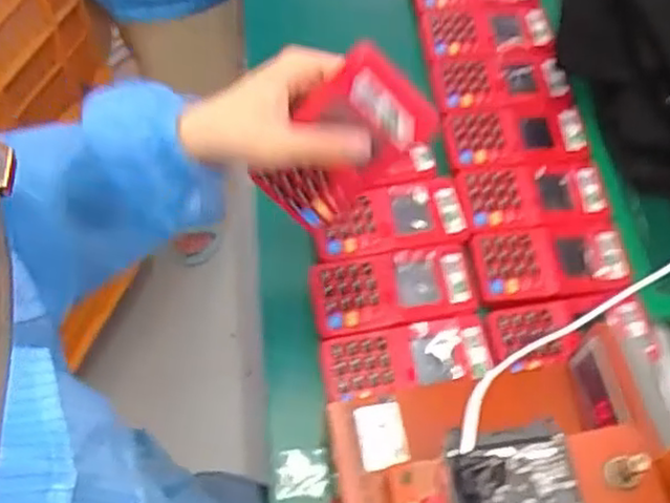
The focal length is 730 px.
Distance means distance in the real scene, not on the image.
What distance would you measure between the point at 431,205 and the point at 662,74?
8.17 inches

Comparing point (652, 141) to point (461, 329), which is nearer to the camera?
point (461, 329)

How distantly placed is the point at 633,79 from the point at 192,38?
613mm

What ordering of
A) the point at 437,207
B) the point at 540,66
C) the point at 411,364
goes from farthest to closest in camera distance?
the point at 540,66
the point at 437,207
the point at 411,364

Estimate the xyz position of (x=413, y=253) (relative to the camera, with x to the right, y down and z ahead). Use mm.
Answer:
(62, 2, 570)

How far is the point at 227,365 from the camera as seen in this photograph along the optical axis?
133.9cm

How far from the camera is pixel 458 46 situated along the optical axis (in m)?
0.676

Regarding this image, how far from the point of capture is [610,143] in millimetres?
606

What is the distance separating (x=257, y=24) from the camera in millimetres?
936

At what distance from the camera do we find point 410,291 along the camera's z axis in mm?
556

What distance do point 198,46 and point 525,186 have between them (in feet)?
1.850

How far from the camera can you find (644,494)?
0.351 metres

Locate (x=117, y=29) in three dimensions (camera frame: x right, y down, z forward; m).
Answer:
(-0.296, -0.302, 1.010)

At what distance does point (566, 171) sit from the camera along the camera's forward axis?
0.609m

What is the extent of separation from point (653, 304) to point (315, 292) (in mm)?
262

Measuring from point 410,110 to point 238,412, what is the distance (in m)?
1.022

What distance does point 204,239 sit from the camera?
1361 mm

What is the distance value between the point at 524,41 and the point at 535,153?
0.422 feet

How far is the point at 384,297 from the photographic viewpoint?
1.817ft

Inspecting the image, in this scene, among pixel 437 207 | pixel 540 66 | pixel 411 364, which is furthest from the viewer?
pixel 540 66

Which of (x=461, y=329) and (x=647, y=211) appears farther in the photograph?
(x=647, y=211)

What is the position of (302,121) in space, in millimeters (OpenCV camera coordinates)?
(-18, -73, 411)

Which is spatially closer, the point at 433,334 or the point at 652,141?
the point at 433,334
